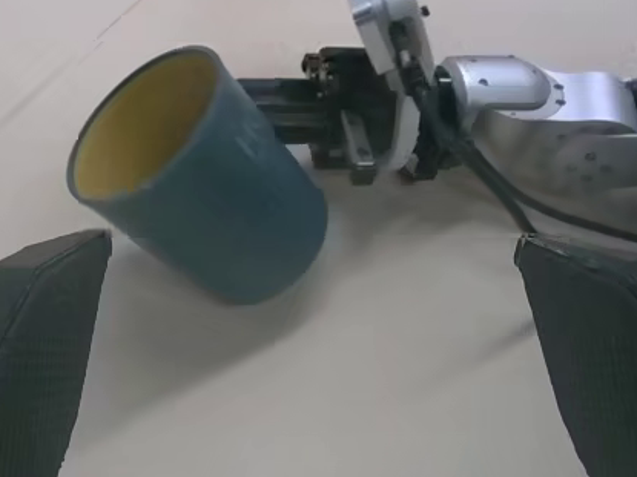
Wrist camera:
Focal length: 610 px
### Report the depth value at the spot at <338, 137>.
Approx. 11.9 inches

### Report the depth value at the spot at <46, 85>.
Approx. 15.4 inches

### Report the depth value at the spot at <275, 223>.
Approx. 10.3 inches

